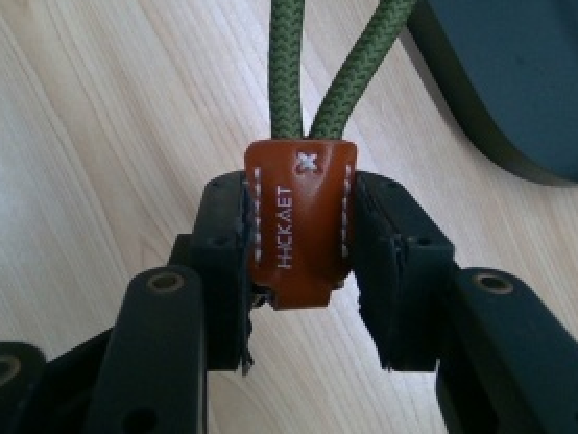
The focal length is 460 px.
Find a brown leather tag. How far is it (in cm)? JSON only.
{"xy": [295, 218], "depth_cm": 9.3}
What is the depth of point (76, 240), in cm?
23.8
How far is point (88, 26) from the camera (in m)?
0.24
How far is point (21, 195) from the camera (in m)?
0.24
